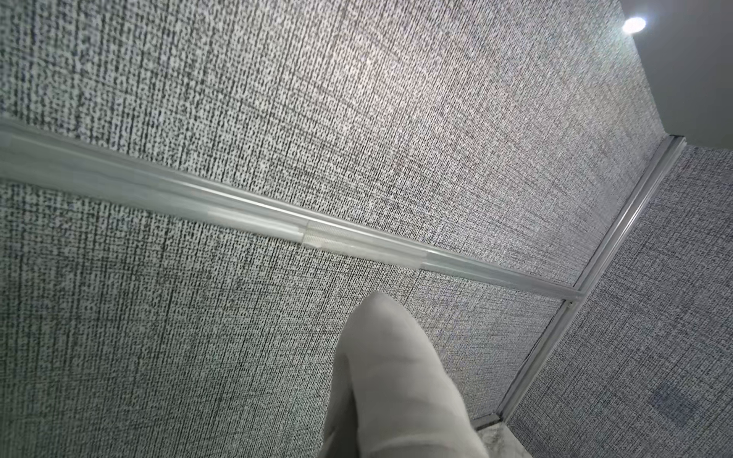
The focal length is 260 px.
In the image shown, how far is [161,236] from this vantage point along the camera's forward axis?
25.7cm

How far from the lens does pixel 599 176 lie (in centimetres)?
60.8

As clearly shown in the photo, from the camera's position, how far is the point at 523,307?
0.703 meters

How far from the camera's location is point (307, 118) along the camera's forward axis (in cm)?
27.4

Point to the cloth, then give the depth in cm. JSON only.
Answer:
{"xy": [397, 377], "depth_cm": 8.0}

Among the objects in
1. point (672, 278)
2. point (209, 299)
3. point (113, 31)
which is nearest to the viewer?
point (113, 31)

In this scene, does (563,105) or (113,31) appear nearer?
(113,31)

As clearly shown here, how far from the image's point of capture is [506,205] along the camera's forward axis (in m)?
0.491

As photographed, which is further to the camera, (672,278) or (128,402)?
(672,278)

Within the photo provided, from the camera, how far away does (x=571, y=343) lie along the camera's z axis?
796 mm

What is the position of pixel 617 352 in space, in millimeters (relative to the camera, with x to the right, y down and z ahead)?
(673, 309, 711)

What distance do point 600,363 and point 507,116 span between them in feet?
2.481

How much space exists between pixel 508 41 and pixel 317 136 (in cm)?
29.2

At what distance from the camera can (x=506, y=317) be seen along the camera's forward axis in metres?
0.682

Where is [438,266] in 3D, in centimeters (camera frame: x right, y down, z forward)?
(11.2, 5.6, 45.8)

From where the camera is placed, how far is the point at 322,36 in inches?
9.86

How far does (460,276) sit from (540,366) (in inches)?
23.59

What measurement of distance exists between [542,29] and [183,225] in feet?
1.717
